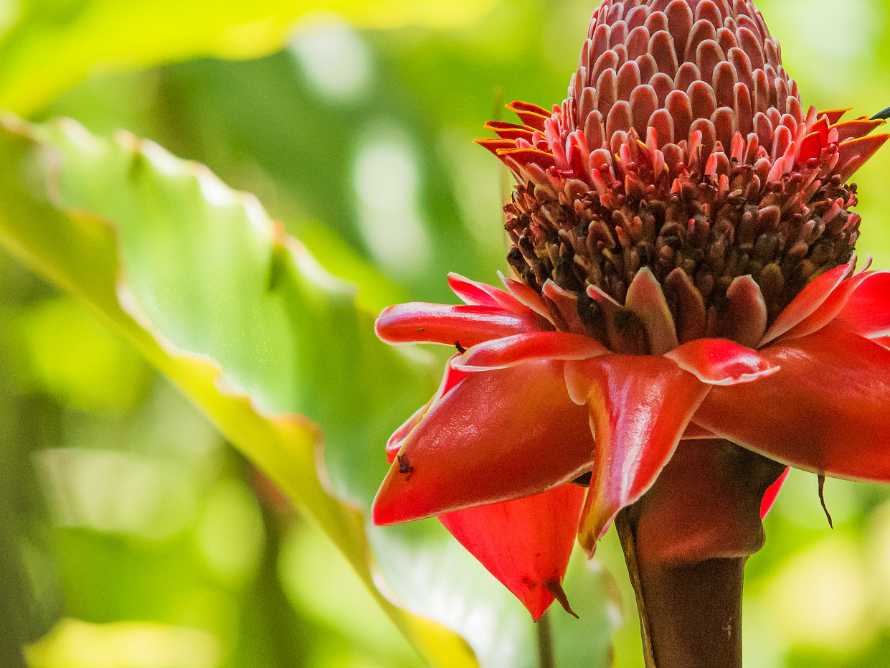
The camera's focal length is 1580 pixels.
**Question:** How far back from the lens is the red flower at pixel (673, 295)?
**Answer:** Close to 39.1 centimetres.

**Question:** Now find how far the red flower at pixel (673, 295) is from the red petal at pixel (853, 415).
**Answer:** Around 5.6 centimetres, point to point.

**Question:** Distance of the red petal at pixel (853, 415) from the lens?
**Answer:** 36.5 centimetres or so.

